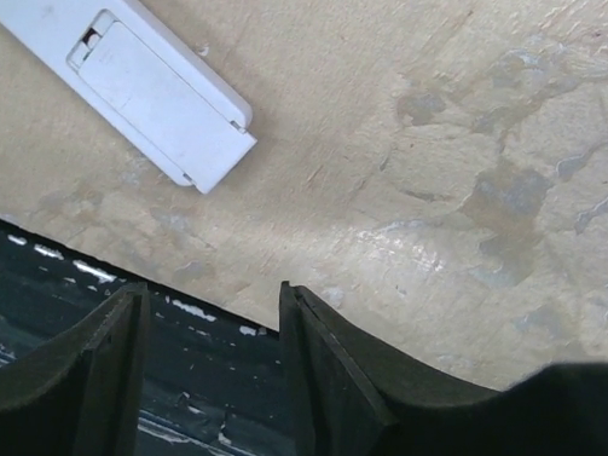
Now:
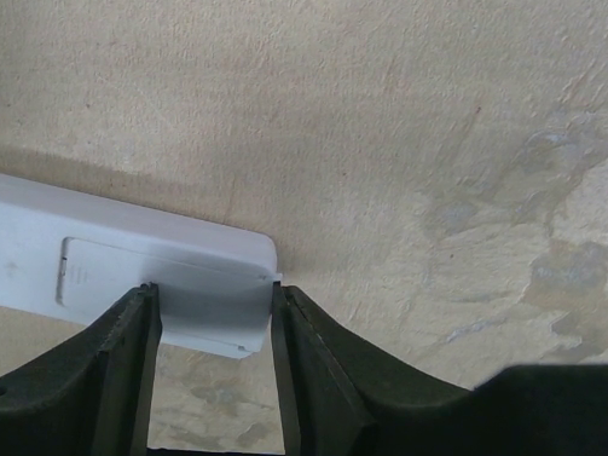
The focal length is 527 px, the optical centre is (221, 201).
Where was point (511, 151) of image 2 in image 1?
[488, 61]
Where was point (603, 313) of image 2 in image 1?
[527, 245]
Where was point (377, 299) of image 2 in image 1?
[337, 168]
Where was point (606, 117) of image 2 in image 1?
[574, 54]
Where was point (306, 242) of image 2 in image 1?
[292, 92]
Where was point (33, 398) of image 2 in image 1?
on the gripper
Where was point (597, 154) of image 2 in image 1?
[559, 86]
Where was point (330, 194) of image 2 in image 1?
[326, 53]
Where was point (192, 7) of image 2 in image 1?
out of view
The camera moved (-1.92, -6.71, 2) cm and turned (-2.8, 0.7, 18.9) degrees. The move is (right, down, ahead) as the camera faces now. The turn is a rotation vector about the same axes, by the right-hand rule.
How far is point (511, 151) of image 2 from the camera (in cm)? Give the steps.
Match in image 1: (488, 61)
Lens distortion: small
Corrected for the turn = (488, 61) rotated by (2.8, -0.7, -18.9) degrees = (420, -45)
Disparity in y = -45 - 151 = -196 px
Pixels from centre = -45 - 201 = -246 px
Depth = (focal length * move down - pixels from centre * move ahead) / disparity = (527 * (-6.71) - (-246) * 2) / (-196) = (-3536.17 - (-492)) / (-196) = -3044.17 / (-196) = 15.5 cm
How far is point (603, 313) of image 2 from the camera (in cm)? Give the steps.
Match in image 1: (527, 245)
Lens distortion: too large to triangulate
Depth by eye: about 17.2 cm
